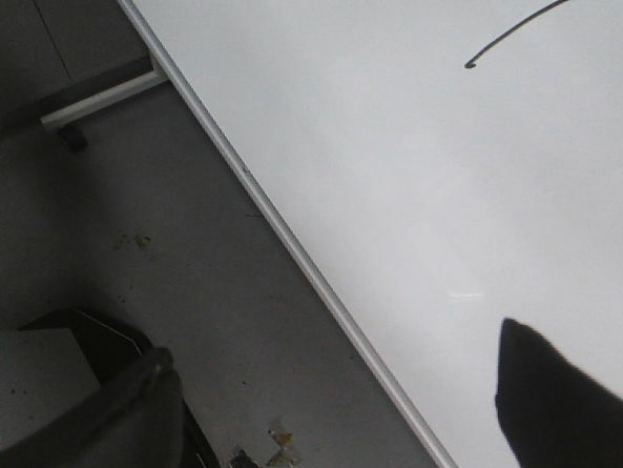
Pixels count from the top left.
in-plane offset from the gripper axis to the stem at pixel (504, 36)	11 centimetres to the right; 8 centimetres up
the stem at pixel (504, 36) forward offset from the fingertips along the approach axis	26 centimetres
